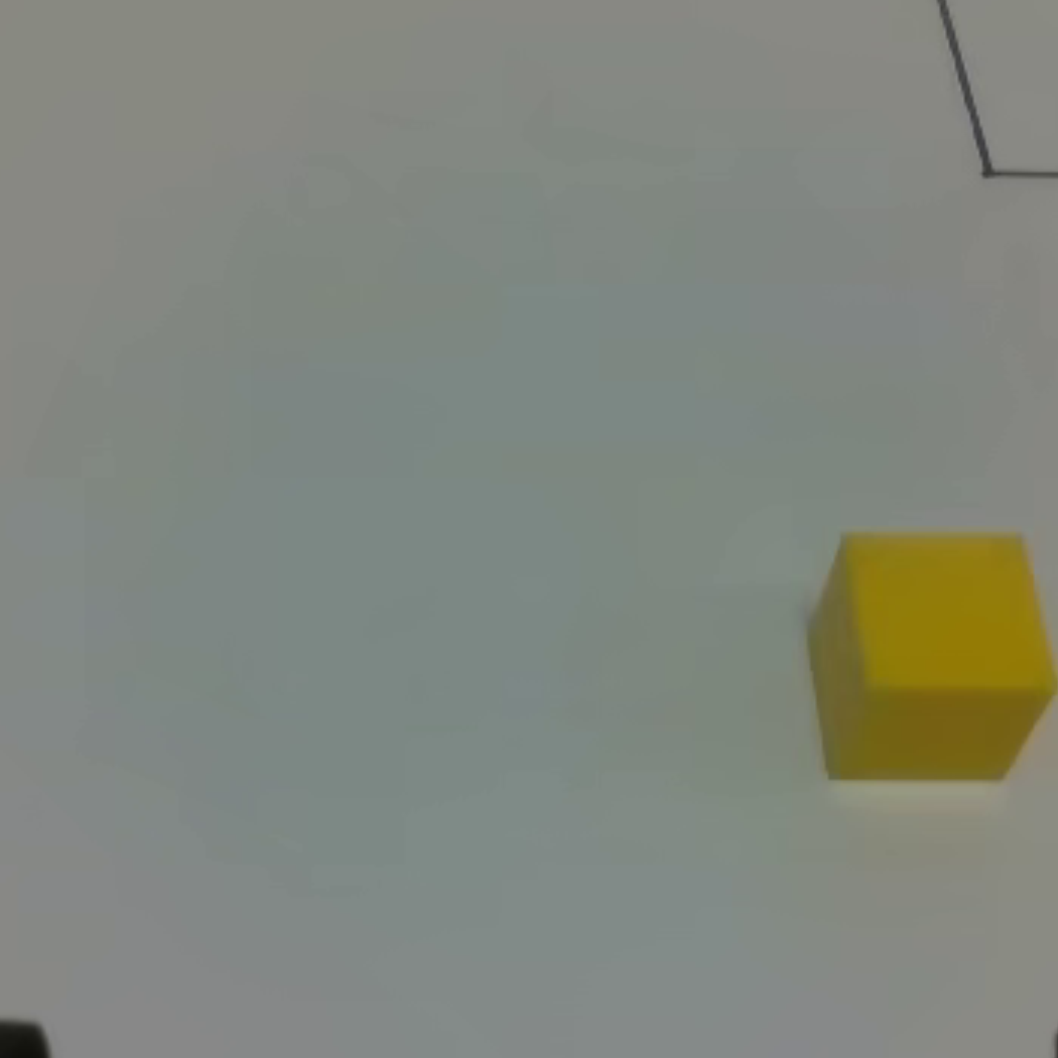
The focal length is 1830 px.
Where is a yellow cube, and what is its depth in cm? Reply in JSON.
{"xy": [932, 654], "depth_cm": 36.8}
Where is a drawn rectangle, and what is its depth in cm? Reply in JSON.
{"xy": [989, 173], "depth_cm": 51.3}
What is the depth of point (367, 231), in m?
0.48
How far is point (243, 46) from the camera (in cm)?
51.8
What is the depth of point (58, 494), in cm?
41.7
